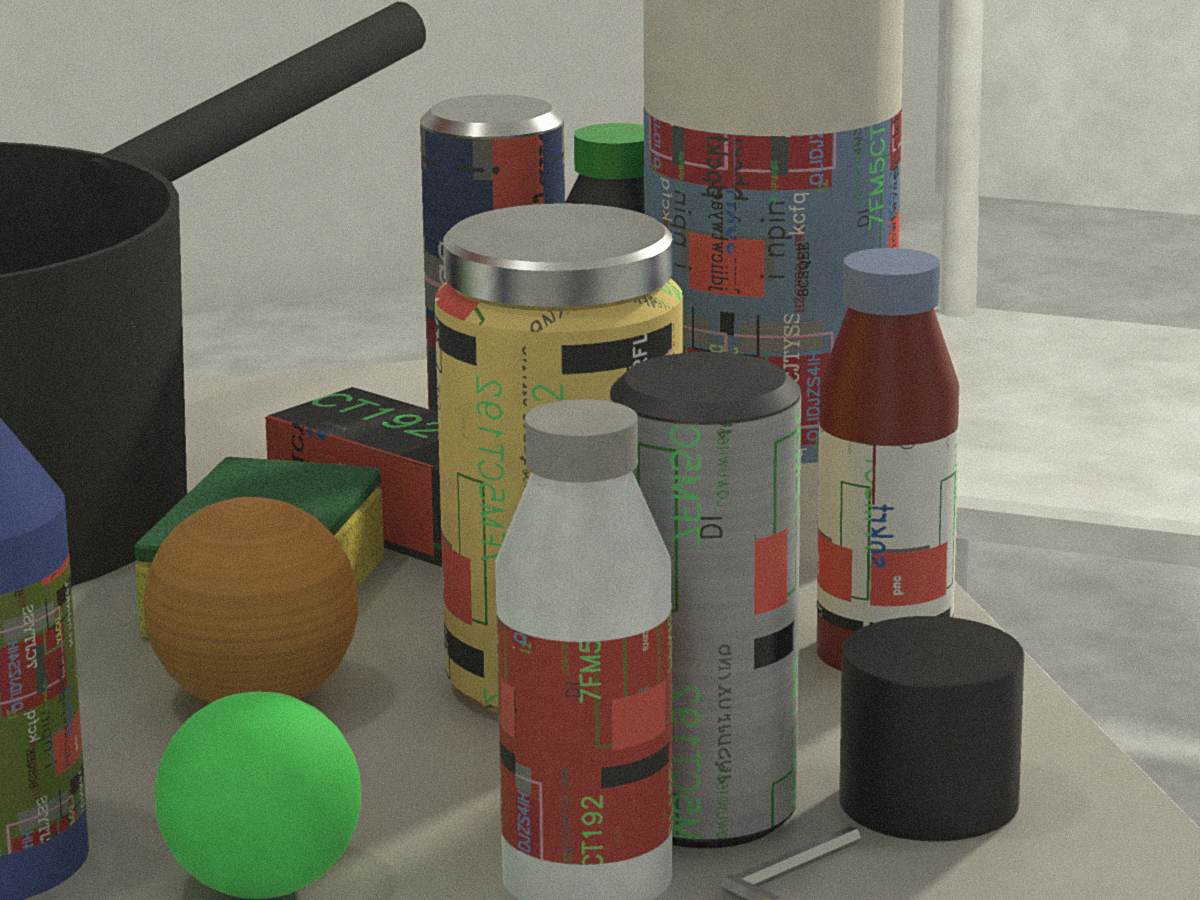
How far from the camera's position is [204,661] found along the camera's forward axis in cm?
100.2

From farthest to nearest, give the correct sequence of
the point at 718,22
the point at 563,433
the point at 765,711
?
the point at 718,22 > the point at 765,711 > the point at 563,433

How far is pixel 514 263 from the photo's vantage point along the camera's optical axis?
97.4cm

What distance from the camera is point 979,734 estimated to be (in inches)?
36.76

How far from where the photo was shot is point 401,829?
954 millimetres

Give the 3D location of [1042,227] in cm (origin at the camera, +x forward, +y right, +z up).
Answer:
(445.0, 59.6, 30.0)

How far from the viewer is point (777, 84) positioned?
1081 mm

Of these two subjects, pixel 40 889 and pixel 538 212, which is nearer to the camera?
pixel 40 889

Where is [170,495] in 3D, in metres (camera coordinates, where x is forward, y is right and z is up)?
(1.176, -0.153, -0.016)

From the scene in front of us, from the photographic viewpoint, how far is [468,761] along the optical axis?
99.7cm

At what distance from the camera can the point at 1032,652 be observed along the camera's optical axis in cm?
307.6

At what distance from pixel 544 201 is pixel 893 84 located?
0.525 feet

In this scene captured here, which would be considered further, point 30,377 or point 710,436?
point 30,377

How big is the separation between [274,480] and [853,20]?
252mm

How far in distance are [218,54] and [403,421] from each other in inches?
114.60

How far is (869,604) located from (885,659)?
0.334 feet

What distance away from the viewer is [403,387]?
1335 mm

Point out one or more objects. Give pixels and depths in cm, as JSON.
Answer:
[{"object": "cylinder", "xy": [931, 727], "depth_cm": 93.0}, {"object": "can", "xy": [726, 582], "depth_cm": 90.9}]
